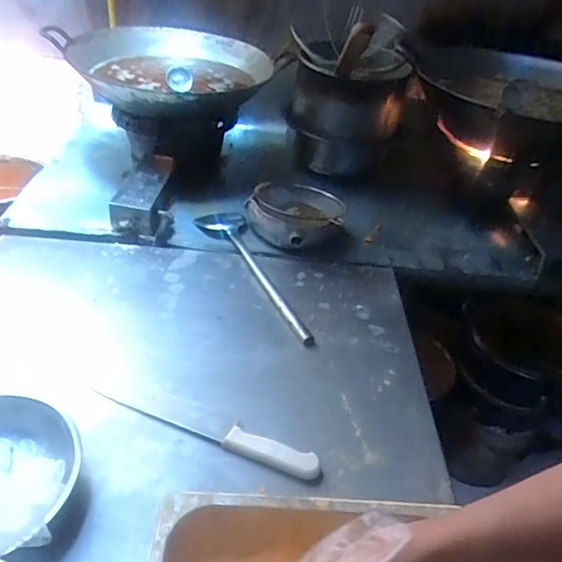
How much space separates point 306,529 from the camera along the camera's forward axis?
0.62m

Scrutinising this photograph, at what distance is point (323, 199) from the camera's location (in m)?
1.23

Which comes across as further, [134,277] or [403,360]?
[134,277]

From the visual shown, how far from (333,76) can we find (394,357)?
0.71 meters

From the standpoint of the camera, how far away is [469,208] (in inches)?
52.54

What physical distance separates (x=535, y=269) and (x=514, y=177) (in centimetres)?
25.2

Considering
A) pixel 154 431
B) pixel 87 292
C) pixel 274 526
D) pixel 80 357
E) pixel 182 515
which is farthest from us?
pixel 87 292

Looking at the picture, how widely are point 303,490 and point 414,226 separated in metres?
0.80

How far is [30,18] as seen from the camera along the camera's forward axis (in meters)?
1.97

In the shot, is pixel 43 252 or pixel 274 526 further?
pixel 43 252

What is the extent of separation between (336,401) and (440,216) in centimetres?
69.8

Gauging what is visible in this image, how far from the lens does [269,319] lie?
0.95 m

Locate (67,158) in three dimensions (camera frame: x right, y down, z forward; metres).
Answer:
(-0.598, -0.343, 1.461)

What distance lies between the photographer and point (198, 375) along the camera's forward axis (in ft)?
2.69

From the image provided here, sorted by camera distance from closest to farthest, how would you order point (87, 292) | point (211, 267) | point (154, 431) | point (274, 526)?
point (274, 526)
point (154, 431)
point (87, 292)
point (211, 267)

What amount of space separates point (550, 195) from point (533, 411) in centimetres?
62.2

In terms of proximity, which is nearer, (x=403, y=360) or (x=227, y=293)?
(x=403, y=360)

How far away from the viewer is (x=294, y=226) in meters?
1.07

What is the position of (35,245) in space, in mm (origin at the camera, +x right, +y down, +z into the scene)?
(-518, -74, 1101)

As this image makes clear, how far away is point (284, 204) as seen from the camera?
121.0 cm

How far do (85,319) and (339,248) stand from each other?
539 mm

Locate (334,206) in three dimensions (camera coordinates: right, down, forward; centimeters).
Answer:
(12.3, -17.0, 119.0)

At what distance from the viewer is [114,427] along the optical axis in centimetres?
72.5
